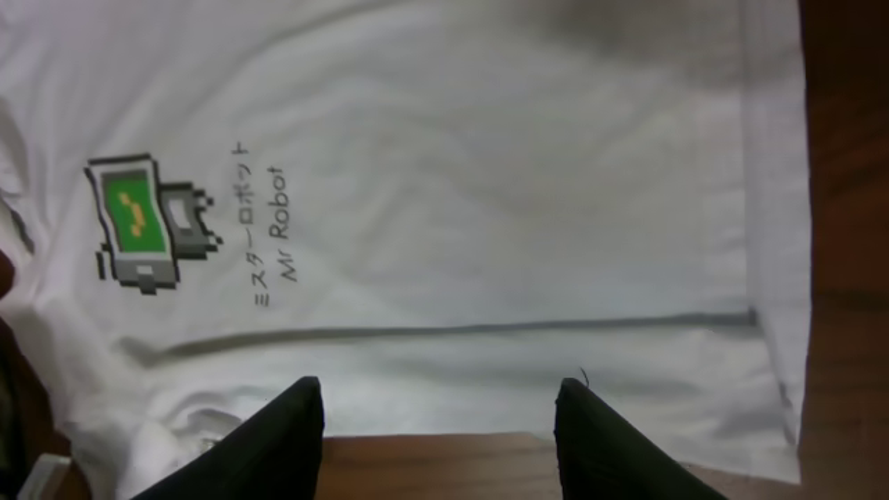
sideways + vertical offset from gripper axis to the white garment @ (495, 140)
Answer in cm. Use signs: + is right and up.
+2.8, +2.3
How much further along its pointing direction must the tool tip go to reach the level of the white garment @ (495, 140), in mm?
174
